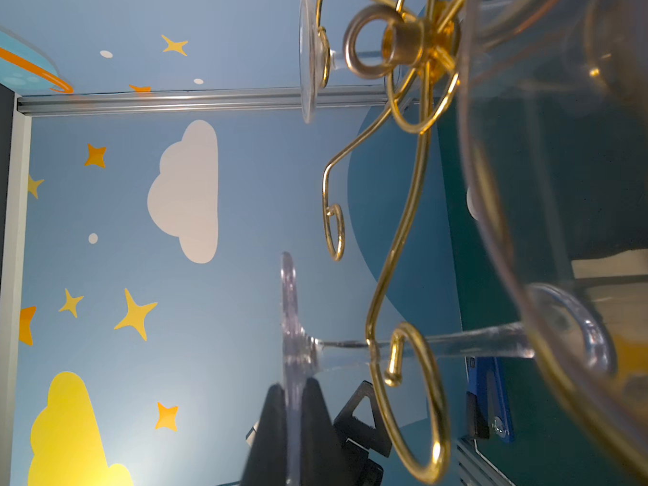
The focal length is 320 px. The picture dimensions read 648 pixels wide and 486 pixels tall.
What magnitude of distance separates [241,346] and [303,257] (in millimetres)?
229

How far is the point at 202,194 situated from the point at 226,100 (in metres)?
0.212

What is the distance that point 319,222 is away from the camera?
75.0 centimetres

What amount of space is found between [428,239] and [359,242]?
157 millimetres

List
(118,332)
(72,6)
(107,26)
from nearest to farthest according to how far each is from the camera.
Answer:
(72,6) → (107,26) → (118,332)

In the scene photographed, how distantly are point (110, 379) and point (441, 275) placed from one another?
0.757 meters

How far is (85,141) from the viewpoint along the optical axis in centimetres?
66.9

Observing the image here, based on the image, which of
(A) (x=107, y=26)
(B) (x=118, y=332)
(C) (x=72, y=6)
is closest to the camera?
(C) (x=72, y=6)

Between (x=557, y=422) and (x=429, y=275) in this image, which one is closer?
(x=557, y=422)

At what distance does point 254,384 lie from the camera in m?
0.714

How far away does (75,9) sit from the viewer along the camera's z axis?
427 mm

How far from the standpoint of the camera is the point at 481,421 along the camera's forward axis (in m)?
0.634

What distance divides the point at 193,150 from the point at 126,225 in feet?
0.721

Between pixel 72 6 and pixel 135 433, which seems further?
pixel 135 433

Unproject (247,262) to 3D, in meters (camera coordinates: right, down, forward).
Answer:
(-0.176, 0.039, 0.720)

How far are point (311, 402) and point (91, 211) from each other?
2.590 feet

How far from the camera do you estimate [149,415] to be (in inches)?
26.63

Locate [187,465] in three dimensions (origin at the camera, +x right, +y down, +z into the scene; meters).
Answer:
(-0.292, 0.437, 0.687)

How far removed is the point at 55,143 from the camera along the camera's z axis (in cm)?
65.9

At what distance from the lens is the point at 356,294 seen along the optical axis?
0.757 meters

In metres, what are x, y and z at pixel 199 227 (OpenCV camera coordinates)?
(-0.284, -0.034, 0.705)

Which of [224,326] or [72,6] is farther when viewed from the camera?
[224,326]

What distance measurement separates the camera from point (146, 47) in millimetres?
531
